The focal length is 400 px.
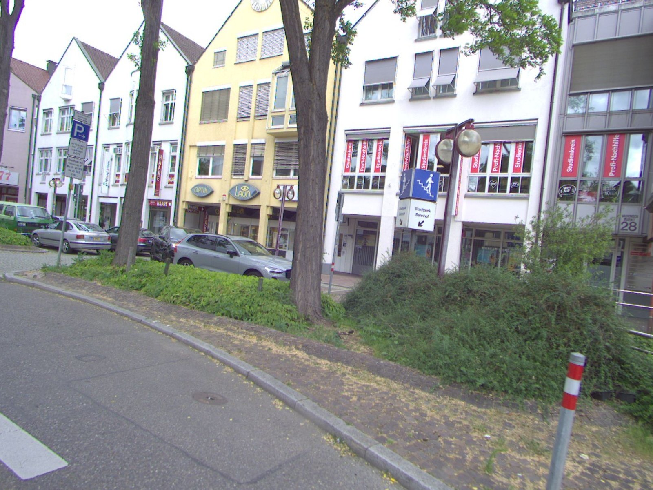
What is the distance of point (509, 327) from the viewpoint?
16.4 feet

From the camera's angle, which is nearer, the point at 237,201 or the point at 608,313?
the point at 608,313

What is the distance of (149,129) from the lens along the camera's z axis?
428 inches

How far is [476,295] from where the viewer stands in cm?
650

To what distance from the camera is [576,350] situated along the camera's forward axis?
4294 mm

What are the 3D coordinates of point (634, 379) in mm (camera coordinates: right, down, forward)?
(3392, 1419, 4277)

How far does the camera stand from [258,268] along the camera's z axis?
39.1 feet

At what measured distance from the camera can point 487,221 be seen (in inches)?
647

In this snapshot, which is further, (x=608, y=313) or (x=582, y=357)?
(x=608, y=313)

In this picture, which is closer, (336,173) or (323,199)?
(323,199)

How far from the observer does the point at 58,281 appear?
29.4 ft

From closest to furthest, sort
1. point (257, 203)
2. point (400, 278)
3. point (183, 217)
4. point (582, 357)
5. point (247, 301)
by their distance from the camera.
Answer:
point (582, 357) < point (247, 301) < point (400, 278) < point (257, 203) < point (183, 217)

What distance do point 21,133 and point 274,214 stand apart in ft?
108

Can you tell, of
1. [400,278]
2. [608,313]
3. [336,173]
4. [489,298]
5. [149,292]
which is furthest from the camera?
[336,173]

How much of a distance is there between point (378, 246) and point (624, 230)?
10975 mm

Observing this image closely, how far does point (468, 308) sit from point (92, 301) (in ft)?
21.8

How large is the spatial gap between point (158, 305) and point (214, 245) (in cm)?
594

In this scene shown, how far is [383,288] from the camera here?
8704 mm

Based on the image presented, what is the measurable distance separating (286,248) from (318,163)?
18465 mm

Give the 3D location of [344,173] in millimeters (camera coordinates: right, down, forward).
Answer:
(920, -3454, 20370)

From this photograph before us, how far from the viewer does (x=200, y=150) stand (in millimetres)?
26116

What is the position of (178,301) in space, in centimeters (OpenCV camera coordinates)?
(-261, 96, 721)

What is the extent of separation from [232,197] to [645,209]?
65.6 feet
